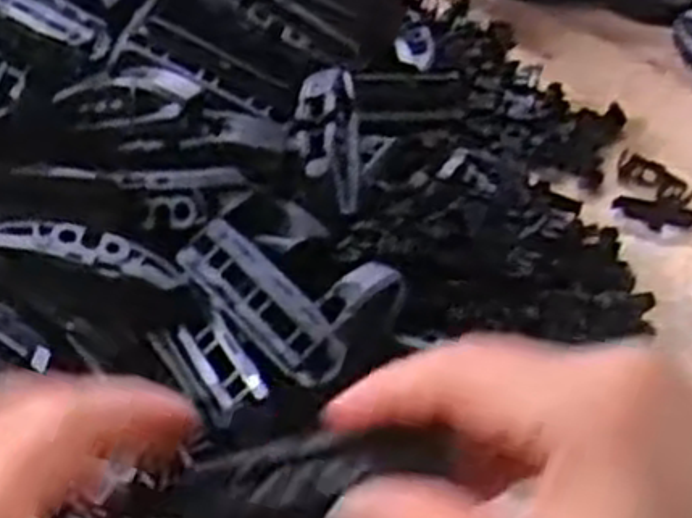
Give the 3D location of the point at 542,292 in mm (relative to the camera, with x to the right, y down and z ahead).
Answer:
(68, 12, 405)

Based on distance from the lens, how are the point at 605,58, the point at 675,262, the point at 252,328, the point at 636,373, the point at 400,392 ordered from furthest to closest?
the point at 605,58
the point at 675,262
the point at 252,328
the point at 400,392
the point at 636,373

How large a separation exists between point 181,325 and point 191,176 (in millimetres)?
51

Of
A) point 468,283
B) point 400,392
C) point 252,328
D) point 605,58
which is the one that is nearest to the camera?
point 400,392

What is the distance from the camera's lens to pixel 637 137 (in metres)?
0.492

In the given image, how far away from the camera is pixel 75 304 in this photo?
37.5 centimetres

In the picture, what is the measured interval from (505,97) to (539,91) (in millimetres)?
16

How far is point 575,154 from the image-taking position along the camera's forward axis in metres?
0.475

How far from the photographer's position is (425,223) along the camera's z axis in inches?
16.21

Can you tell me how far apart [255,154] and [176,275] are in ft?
0.173

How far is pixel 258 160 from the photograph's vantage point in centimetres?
39.5

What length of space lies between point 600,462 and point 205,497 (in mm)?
132

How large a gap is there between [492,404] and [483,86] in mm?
252

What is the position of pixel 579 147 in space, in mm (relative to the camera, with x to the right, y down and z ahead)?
(94, -45, 478)

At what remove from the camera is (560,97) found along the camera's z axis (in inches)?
19.55

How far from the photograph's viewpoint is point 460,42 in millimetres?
516

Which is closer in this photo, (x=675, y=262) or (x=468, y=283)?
(x=468, y=283)

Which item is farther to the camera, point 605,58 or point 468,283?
point 605,58

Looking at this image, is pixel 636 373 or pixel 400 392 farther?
pixel 400 392

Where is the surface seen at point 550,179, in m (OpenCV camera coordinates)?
(0.081, -0.031, 0.466)

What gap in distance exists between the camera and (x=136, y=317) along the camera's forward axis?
38.3cm

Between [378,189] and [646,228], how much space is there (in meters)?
0.114

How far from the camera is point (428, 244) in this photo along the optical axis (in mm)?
408
